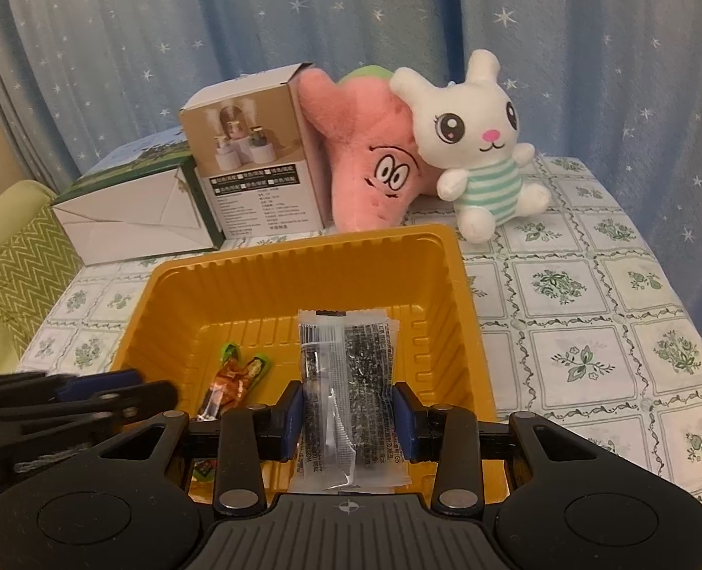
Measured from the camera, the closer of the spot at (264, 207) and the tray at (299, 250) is the tray at (299, 250).
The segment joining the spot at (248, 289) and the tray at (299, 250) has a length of 0.06 m.
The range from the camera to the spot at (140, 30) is 0.57 m.
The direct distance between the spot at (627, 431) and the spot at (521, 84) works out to 0.46 m.
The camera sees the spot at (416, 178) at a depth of 0.39 m.
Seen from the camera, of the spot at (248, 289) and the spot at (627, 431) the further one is the spot at (248, 289).
